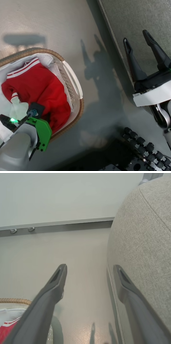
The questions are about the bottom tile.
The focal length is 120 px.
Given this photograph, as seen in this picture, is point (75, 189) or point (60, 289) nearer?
point (60, 289)

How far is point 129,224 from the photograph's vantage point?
200mm

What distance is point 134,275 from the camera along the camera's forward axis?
0.560 feet

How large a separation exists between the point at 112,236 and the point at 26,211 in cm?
45.7

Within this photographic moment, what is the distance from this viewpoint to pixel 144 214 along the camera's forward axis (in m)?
0.17

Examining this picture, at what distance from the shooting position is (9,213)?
0.53m

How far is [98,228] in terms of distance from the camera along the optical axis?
0.64m

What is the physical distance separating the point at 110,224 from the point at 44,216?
35.1 cm

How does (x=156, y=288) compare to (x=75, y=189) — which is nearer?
(x=156, y=288)

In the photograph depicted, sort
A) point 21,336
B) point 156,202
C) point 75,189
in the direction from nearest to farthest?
1. point 21,336
2. point 156,202
3. point 75,189

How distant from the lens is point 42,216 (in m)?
0.55

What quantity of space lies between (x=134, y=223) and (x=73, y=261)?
364mm

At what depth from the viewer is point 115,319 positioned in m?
0.37

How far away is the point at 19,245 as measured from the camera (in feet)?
1.99

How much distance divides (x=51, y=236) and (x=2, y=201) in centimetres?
26.0

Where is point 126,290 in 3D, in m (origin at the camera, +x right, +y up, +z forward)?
(0.028, -0.022, 0.078)

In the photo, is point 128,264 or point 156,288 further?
point 128,264

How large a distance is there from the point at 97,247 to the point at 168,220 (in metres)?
0.42

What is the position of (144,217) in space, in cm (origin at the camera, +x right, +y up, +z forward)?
(8.9, 6.2, 17.3)

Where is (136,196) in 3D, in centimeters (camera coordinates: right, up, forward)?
(9.4, 11.5, 21.2)

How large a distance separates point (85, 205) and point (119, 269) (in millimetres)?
487

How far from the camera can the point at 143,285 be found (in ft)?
0.49

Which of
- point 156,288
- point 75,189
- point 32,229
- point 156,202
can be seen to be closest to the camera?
point 156,288
